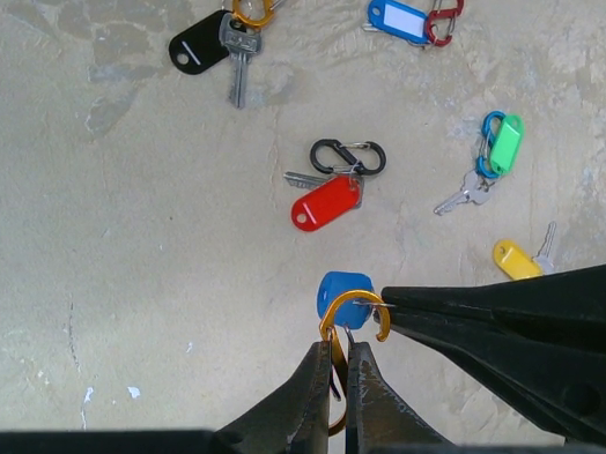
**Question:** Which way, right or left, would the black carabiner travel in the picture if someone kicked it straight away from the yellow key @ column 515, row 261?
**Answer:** left

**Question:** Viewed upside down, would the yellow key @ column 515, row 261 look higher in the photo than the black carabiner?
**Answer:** yes

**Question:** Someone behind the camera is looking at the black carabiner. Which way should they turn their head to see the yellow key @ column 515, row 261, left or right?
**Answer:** right

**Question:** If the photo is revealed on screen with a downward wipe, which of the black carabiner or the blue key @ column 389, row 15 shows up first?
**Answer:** the blue key

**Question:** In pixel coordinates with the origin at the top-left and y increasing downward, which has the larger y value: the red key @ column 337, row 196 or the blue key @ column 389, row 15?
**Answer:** the red key

